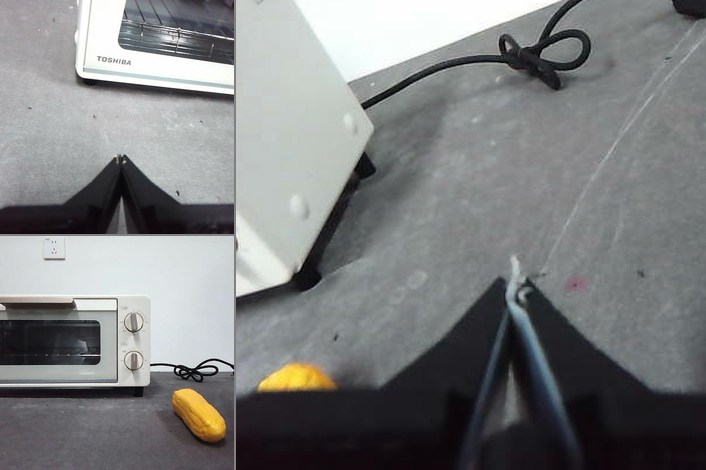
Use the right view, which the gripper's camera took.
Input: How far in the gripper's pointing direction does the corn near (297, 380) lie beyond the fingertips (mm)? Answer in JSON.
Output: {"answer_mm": 98}
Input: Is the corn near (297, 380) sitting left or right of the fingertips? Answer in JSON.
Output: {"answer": "left"}
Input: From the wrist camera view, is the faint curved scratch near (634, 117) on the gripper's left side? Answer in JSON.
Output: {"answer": false}
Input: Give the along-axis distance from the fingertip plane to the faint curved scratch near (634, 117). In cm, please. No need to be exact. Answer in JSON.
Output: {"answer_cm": 28}
